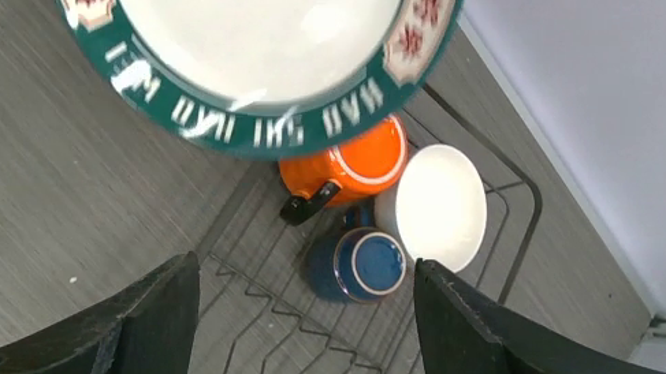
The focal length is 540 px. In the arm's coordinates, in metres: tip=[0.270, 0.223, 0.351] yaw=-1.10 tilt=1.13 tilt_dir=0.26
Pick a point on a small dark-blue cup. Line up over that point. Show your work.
Small dark-blue cup: pixel (357, 265)
Where the gripper would land: (143, 300)
Gap right in the picture ~ 0.146 m
Gap up in the picture ~ 0.028 m
Picture right, in the arm's axes = (cos(yaw), sin(yaw)) = (cos(-1.10), sin(-1.10)) = (0.454, -0.891)
Picture up, in the arm's axes = (-sin(yaw), cos(yaw)) = (0.891, 0.454)
Move = gap right * picture right + gap up * picture up = 0.146 * (0.454, -0.891) + 0.028 * (0.891, 0.454) = (0.091, -0.117) m
Goal = tip + move = (0.270, 0.223) + (0.091, -0.117) = (0.361, 0.106) m
Distance to move = sqrt(0.091**2 + (-0.117)**2) = 0.148 m
Lined up before moving (within 0.02 m)? 0.148 >= 0.02, so no
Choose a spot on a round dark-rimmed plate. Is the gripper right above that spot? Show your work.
Round dark-rimmed plate: pixel (265, 14)
Where the gripper would land: (143, 300)
Gap right in the picture ~ 0.018 m
Gap up in the picture ~ 0.134 m
Picture right, in the arm's axes = (cos(yaw), sin(yaw)) = (cos(-1.10), sin(-1.10)) = (0.454, -0.891)
Picture up, in the arm's axes = (-sin(yaw), cos(yaw)) = (0.891, 0.454)
Move = gap right * picture right + gap up * picture up = 0.018 * (0.454, -0.891) + 0.134 * (0.891, 0.454) = (0.128, 0.045) m
Goal = tip + move = (0.270, 0.223) + (0.128, 0.045) = (0.398, 0.268) m
Distance to move = sqrt(0.128**2 + 0.045**2) = 0.136 m
Lined up (within 0.02 m)? 0.136 >= 0.02, so no
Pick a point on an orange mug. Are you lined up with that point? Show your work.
Orange mug: pixel (357, 169)
Where the gripper would land: (143, 300)
Gap right in the picture ~ 0.142 m
Gap up in the picture ~ 0.102 m
Picture right, in the arm's axes = (cos(yaw), sin(yaw)) = (cos(-1.10), sin(-1.10)) = (0.454, -0.891)
Picture up, in the arm's axes = (-sin(yaw), cos(yaw)) = (0.891, 0.454)
Move = gap right * picture right + gap up * picture up = 0.142 * (0.454, -0.891) + 0.102 * (0.891, 0.454) = (0.155, -0.080) m
Goal = tip + move = (0.270, 0.223) + (0.155, -0.080) = (0.425, 0.143) m
Distance to move = sqrt(0.155**2 + (-0.080)**2) = 0.174 m
Lined up (within 0.02 m)? 0.174 >= 0.02, so no
